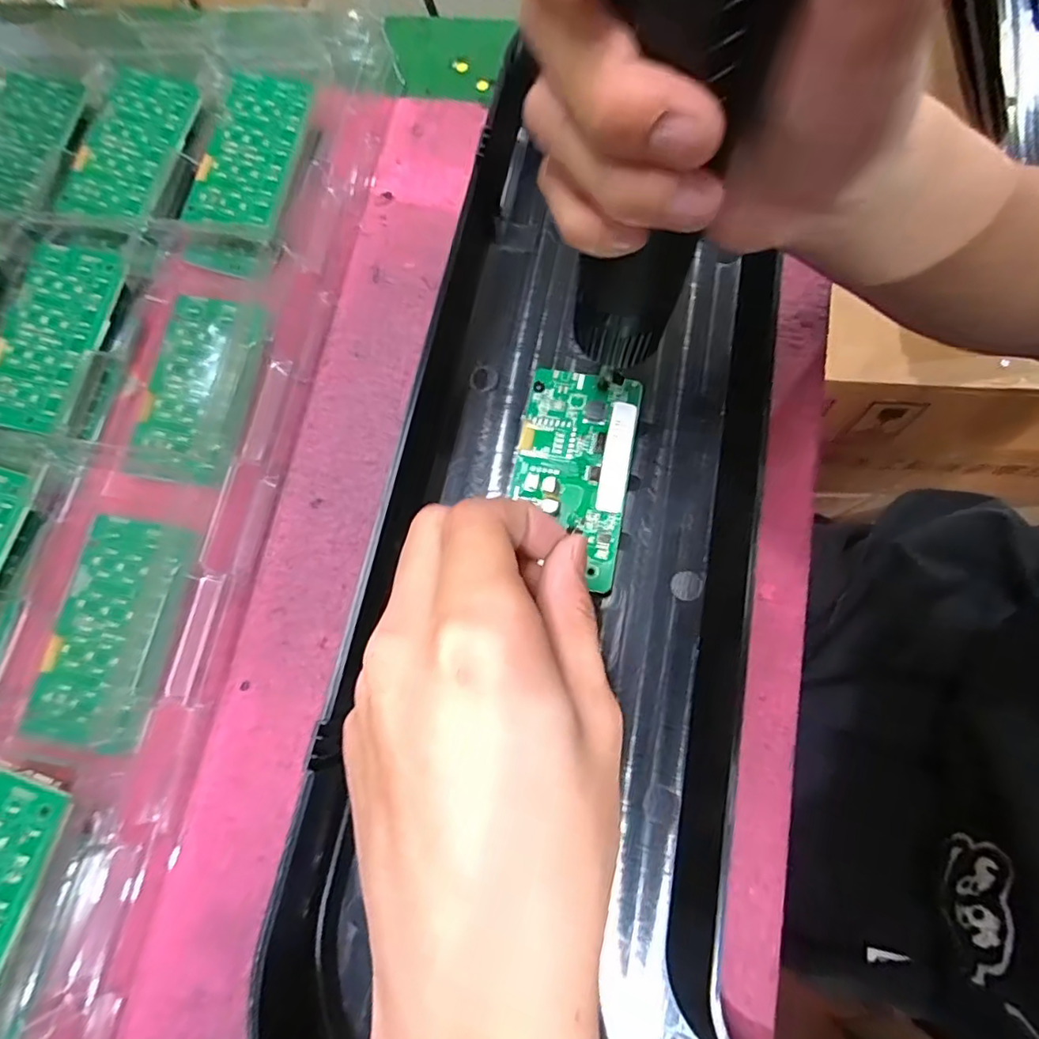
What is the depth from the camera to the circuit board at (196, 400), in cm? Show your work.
Edges: (225, 300), (173, 479)
Actual size parallel to the image plane: about 8.9 cm
Size in pixels = sqrt((225 - 173)^2 + (479 - 300)^2) = 186 px
Focal length: about 570 px
Depth = focal length * actual size / size in pixels = 570 * 8.9 / 186 = 27.3 cm
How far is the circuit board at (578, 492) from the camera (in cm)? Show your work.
Edges: (626, 378), (592, 593)
Actual size parallel to the image plane: about 9.2 cm
Size in pixels = sqrt((626 - 592)^2 + (593 - 378)^2) = 218 px
Depth = focal length * actual size / size in pixels = 570 * 9.2 / 218 = 24.1 cm
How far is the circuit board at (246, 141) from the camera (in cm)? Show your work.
Edges: (275, 75), (226, 225)
Actual size parallel to the image plane: about 8.1 cm
Size in pixels = sqrt((275 - 226)^2 + (225 - 75)^2) = 158 px
Depth = focal length * actual size / size in pixels = 570 * 8.1 / 158 = 29.2 cm
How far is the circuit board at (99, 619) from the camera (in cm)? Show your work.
Edges: (153, 521), (75, 749)
Actual size parallel to the image plane: about 10.1 cm
Size in pixels = sqrt((153 - 75)^2 + (749 - 521)^2) = 241 px
Depth = focal length * actual size / size in pixels = 570 * 10.1 / 241 = 23.9 cm
